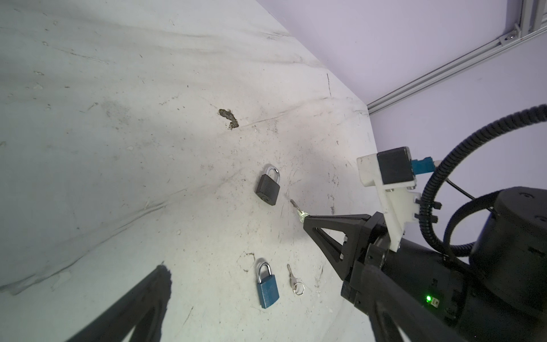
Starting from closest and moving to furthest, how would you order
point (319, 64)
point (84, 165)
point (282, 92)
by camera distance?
1. point (84, 165)
2. point (282, 92)
3. point (319, 64)

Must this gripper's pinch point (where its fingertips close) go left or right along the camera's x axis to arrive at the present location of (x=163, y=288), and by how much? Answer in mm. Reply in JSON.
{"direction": "left", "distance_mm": 48}

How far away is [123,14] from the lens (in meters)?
0.201

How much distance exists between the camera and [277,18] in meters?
0.426

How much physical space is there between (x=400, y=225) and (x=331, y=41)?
0.473m

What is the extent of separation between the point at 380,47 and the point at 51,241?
69.3 centimetres

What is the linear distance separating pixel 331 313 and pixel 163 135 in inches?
12.95

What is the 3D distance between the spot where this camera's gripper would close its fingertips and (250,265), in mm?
142

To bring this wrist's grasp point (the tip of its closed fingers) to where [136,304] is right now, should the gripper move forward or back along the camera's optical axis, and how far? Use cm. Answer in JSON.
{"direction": "back", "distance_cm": 2.3}

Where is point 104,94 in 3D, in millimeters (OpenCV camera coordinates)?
(-146, -61, 171)

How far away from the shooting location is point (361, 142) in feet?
1.898

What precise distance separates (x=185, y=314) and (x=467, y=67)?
86.5 centimetres

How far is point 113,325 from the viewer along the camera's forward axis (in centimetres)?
6.2

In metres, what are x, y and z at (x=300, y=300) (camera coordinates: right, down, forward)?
(0.044, 0.168, 0.261)

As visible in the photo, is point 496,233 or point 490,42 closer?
point 496,233

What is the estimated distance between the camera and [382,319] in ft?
0.270

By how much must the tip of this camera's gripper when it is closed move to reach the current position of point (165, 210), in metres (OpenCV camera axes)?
(-0.095, -0.014, 0.086)

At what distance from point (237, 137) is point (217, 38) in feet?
0.474

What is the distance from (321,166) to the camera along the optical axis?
15.27 inches

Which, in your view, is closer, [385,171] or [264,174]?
[385,171]

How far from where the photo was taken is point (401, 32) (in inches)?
19.12

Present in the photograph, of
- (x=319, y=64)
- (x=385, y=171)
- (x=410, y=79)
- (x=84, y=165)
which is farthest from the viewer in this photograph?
(x=410, y=79)

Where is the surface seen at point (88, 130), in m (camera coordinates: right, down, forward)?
(-0.147, -0.029, 0.157)

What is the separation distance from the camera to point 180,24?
9.69 inches

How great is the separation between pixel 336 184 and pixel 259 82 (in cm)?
24.6

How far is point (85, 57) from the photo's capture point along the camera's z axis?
0.554 feet

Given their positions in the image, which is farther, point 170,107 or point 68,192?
point 170,107
